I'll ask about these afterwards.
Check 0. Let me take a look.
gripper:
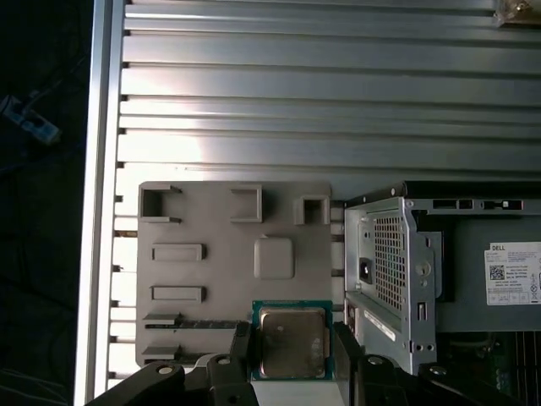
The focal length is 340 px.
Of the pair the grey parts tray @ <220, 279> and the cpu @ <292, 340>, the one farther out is the grey parts tray.
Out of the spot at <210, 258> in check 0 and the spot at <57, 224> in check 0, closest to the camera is the spot at <210, 258> in check 0.
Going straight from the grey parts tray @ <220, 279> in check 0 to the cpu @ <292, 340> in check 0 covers 232 mm.
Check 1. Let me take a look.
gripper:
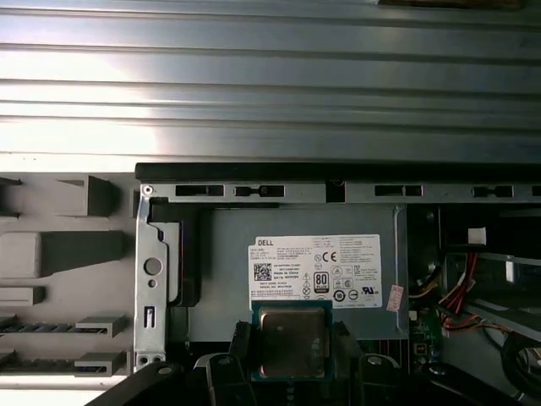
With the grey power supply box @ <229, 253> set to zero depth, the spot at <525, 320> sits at 58 mm.
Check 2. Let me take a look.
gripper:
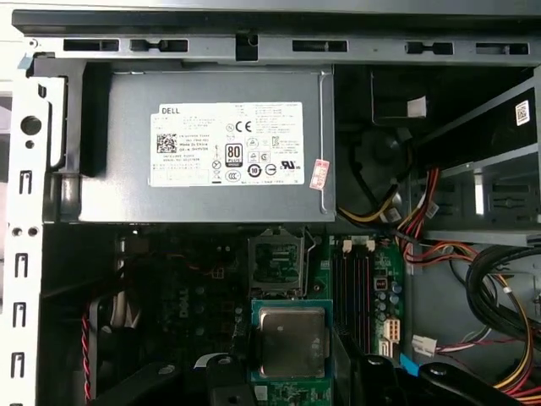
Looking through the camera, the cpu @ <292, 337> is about 152 mm away.
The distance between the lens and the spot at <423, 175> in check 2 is 303 mm.
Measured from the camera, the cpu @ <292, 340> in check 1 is 152 mm away.
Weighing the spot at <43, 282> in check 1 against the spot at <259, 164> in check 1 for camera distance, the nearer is the spot at <259, 164> in check 1.
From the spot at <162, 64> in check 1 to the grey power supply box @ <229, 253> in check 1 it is 267 mm.
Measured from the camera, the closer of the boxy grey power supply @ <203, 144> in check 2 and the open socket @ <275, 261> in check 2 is the boxy grey power supply.
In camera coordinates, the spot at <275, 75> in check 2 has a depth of 172 mm.
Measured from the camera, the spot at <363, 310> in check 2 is 300 mm away.
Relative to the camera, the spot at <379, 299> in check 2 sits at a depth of 297 mm.
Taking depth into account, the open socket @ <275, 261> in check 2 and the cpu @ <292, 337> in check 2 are 155 mm apart.
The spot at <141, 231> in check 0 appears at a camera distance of 376 mm.
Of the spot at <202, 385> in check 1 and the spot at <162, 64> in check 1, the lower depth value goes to the spot at <202, 385> in check 1.
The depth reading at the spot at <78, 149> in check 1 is 357 mm.
